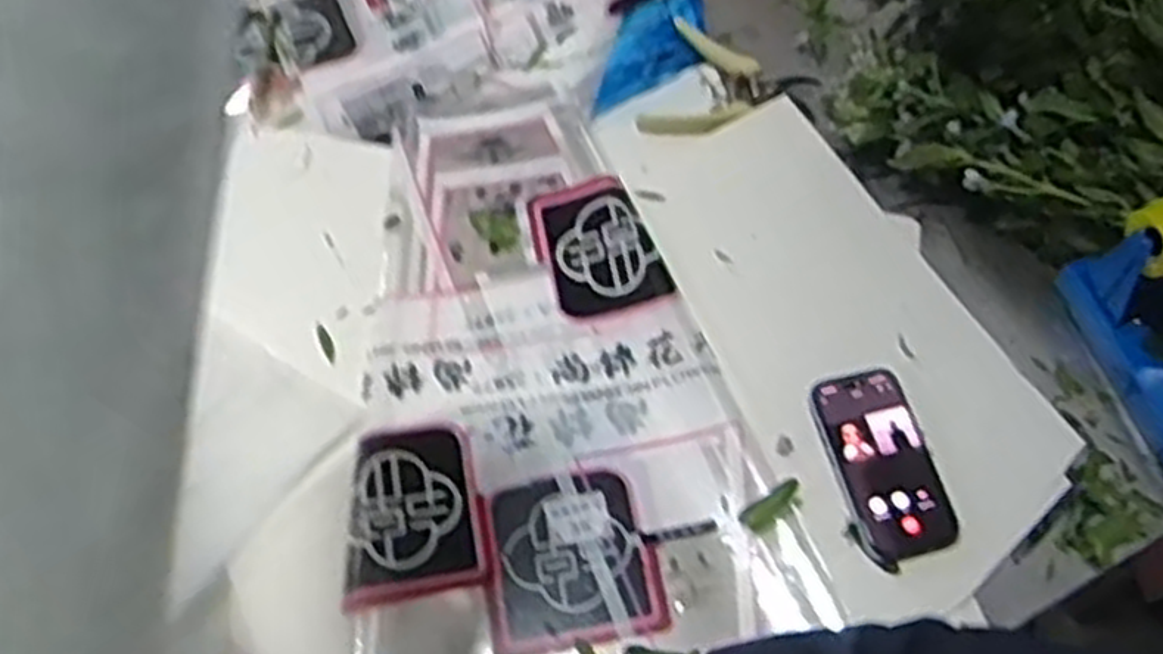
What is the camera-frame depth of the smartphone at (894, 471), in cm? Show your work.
Opposite edges: (842, 377), (917, 559)
True span parallel to the image plane ≈ 14.7 cm
Span in pixels = √((917 − 842)² + (559 − 377)²) = 197 px
Focal length ≈ 1080 px
Distance = focal length × true span / span in pixels = 1080 × 14.7 / 197 = 80.6 cm
